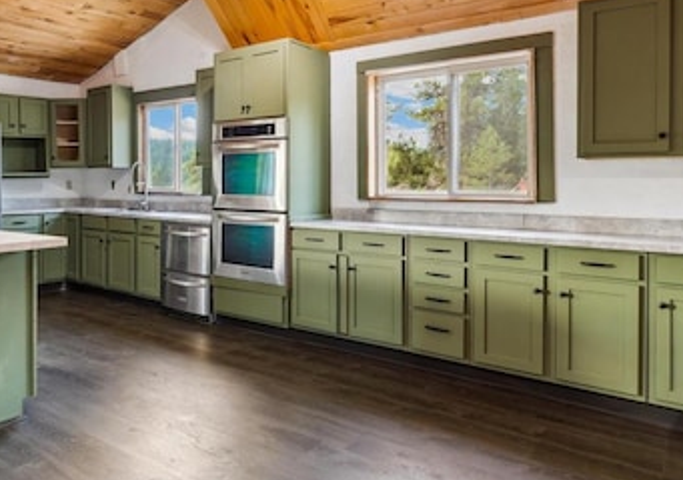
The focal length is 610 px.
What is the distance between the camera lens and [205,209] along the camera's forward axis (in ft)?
19.4

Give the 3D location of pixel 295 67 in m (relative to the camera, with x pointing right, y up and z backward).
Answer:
(-0.37, 1.34, -4.65)

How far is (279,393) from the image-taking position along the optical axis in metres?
3.51

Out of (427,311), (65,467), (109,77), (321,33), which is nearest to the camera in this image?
(65,467)

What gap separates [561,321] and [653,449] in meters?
0.74

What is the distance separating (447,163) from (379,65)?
927 mm

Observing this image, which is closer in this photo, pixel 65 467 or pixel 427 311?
pixel 65 467

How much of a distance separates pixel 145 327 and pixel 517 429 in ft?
9.71

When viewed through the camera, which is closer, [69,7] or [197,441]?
[197,441]

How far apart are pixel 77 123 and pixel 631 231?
551 centimetres

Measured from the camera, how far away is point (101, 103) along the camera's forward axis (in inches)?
247

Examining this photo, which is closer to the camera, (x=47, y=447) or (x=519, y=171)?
(x=47, y=447)

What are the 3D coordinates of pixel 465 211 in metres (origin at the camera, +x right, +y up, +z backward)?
(0.83, 0.21, -4.49)

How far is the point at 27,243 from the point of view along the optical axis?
2595mm

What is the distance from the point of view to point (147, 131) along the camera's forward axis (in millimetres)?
6361

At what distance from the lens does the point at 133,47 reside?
621 cm

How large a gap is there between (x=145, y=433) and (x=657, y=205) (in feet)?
10.3

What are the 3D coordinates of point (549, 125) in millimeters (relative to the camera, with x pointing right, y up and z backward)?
(1293, 748, -4169)

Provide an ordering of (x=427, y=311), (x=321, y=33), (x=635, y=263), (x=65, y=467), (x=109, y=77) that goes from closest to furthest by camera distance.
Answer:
(x=65, y=467), (x=635, y=263), (x=427, y=311), (x=321, y=33), (x=109, y=77)

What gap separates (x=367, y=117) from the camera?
4.86m

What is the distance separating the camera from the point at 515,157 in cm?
437

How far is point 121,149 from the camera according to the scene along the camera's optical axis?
624cm

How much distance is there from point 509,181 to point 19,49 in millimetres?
4730
